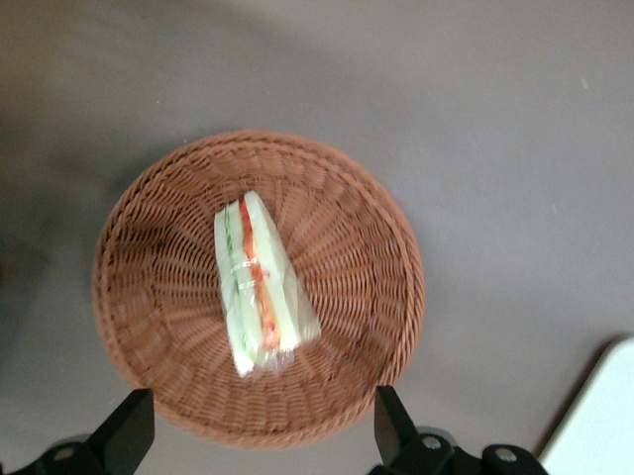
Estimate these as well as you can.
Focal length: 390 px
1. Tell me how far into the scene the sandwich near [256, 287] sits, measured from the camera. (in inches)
Approx. 11.4in
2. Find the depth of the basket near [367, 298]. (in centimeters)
Approx. 38.0cm
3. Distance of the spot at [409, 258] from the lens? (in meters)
Approx. 0.333m
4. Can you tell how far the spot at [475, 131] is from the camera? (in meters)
Approx. 0.369m
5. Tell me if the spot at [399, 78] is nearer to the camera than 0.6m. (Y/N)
Y
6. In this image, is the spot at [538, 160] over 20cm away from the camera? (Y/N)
Y
